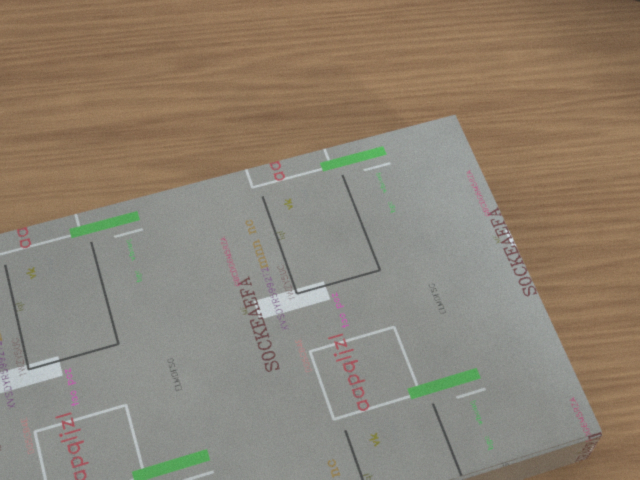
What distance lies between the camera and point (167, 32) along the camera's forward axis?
492mm

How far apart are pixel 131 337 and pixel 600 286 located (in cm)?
17.1

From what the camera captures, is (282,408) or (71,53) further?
(71,53)

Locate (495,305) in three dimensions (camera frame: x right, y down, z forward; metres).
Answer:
(0.060, 0.022, 0.407)

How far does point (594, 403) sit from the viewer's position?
1.364 ft

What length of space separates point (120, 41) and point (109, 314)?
5.43 inches

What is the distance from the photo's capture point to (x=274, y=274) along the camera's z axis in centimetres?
41.1

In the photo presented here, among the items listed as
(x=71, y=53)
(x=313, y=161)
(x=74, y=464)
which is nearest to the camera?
(x=74, y=464)

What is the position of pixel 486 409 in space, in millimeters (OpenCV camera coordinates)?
(54, 55, 388)

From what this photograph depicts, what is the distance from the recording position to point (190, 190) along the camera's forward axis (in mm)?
427

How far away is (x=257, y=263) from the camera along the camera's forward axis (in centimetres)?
41.3

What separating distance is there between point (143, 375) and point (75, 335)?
0.028 metres

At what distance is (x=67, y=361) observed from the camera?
39.4 cm

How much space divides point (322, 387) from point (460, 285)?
6.1 centimetres

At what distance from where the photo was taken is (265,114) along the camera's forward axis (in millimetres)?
473

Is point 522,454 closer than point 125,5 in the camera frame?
Yes

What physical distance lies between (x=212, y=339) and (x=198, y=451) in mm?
39

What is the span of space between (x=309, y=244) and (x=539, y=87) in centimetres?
12.9

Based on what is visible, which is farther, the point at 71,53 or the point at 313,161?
the point at 71,53

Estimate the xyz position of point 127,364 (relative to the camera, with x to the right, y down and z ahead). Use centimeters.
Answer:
(-6.3, 4.1, 39.4)

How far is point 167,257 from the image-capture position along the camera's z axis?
16.29 inches

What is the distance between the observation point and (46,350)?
0.396m

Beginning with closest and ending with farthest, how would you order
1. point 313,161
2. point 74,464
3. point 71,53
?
point 74,464 < point 313,161 < point 71,53
